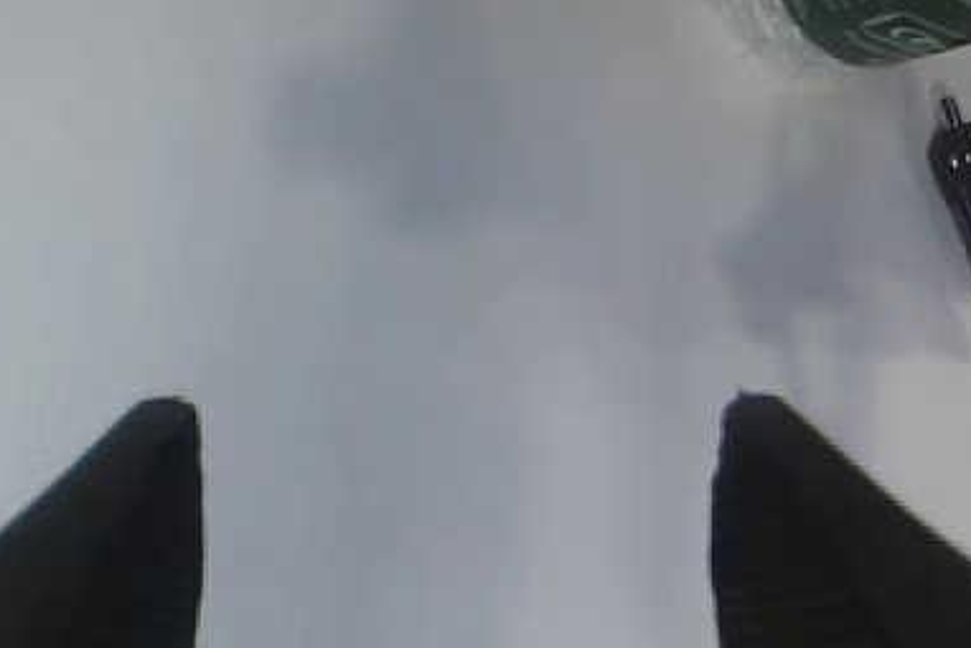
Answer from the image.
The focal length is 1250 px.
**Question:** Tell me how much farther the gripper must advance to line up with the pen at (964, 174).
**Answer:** 9 in.

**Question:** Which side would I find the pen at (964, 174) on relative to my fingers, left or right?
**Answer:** Right.

